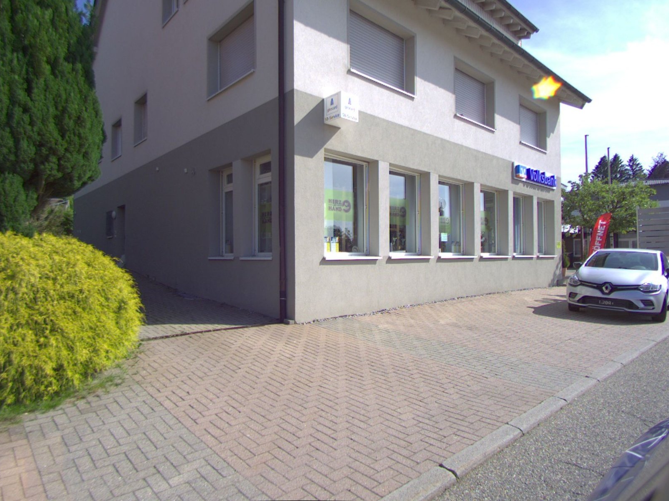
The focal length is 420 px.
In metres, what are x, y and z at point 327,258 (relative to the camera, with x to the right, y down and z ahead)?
(-0.13, 0.14, 7.64)

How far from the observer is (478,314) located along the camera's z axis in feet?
28.5

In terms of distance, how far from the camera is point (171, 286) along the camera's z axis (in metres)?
10.9

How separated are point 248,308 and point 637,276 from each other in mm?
7770

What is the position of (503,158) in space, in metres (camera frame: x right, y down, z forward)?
(4.96, -2.62, 12.65)

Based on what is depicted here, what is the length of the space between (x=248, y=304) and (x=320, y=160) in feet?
10.1

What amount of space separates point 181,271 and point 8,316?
287 inches

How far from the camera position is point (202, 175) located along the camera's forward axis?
9.57 meters

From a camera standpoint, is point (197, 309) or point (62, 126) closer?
point (62, 126)

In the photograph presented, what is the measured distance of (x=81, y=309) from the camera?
3.75m

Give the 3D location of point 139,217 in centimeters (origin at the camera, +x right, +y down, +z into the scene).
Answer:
(-620, -101, 1276)

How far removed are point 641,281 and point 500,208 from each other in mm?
5961

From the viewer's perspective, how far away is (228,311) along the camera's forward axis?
7865 mm

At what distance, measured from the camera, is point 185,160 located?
1023 centimetres

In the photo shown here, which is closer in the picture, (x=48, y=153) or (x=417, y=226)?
(x=48, y=153)

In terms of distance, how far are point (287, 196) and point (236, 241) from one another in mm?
1901

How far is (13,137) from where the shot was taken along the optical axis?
473cm

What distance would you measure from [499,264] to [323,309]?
7.02 meters

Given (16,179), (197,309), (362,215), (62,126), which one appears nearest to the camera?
(16,179)

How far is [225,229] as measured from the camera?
962 cm

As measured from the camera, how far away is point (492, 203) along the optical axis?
1347cm

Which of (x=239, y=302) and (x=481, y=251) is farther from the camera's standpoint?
(x=481, y=251)

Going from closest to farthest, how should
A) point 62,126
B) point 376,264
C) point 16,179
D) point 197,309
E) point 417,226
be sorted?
point 16,179 < point 62,126 < point 197,309 < point 376,264 < point 417,226
